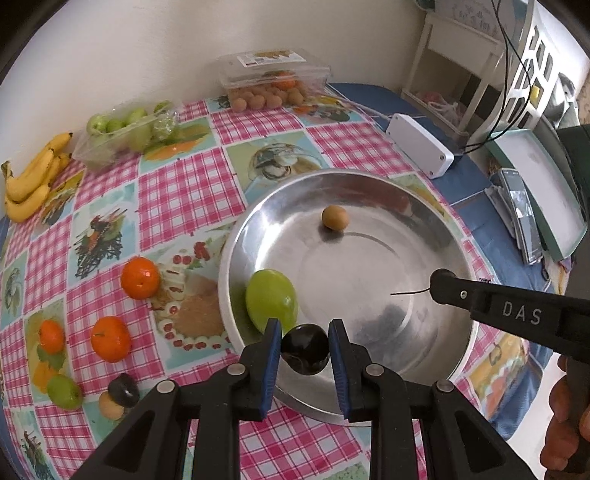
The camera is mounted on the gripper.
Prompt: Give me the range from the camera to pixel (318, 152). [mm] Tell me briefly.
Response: From the lens, pixel (318, 152) is about 294 mm away.

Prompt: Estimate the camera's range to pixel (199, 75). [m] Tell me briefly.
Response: Pixel (199, 75) appears at a camera distance of 0.336 m.

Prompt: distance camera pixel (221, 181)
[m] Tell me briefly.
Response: From the viewpoint of this photo, pixel (221, 181) is 0.256 m away.

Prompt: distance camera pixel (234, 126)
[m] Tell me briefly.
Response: The camera is separated from pixel (234, 126) by 0.313 m.

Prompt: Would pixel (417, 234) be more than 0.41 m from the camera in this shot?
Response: no

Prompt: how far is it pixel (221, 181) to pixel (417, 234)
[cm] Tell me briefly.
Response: Pixel (221, 181) and pixel (417, 234) sit about 22.6 cm from each other.

